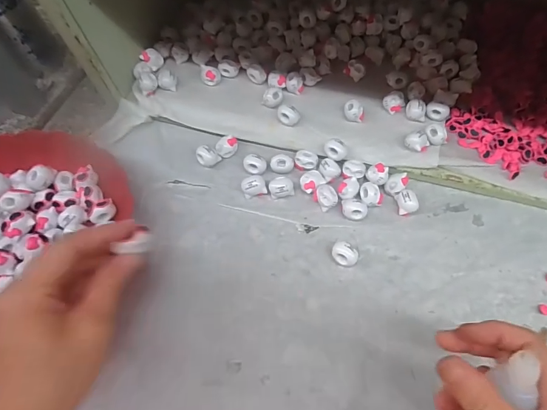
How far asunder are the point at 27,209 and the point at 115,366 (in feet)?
0.609

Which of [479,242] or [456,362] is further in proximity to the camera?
[479,242]

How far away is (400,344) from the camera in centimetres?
33.3

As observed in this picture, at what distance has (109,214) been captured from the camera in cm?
40.7

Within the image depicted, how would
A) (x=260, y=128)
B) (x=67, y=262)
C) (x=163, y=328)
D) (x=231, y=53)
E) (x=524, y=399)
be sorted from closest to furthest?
(x=524, y=399) → (x=67, y=262) → (x=163, y=328) → (x=260, y=128) → (x=231, y=53)

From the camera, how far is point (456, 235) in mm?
370

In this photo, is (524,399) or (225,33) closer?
(524,399)

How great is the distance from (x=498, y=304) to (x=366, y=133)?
217 millimetres

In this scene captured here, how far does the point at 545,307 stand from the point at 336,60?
358mm

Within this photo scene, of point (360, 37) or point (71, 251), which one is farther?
point (360, 37)

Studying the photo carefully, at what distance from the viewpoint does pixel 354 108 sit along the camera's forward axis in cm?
41.8

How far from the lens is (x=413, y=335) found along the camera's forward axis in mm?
334

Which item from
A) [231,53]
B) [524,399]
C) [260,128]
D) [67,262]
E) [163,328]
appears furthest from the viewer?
[231,53]

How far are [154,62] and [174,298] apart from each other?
0.985 feet

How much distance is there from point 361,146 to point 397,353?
0.211 m

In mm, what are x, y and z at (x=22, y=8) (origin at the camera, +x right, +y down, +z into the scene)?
(-298, -236, 461)

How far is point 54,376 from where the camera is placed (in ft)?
0.730

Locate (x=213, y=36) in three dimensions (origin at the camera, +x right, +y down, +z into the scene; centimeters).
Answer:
(-7.8, -22.3, 48.9)

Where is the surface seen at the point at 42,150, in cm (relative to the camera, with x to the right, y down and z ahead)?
(-25.7, -6.4, 44.5)

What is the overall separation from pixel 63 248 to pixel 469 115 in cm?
40.8

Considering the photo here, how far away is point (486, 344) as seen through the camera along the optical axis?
23.9cm

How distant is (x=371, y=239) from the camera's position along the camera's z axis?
1.243 ft

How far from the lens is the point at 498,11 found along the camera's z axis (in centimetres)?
46.1
